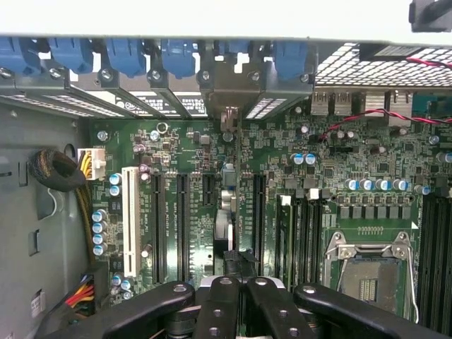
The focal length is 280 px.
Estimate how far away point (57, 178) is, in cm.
16.5
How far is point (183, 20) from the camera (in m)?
0.072
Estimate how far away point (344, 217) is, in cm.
22.8
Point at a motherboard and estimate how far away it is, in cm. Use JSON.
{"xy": [323, 210], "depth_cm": 23.0}
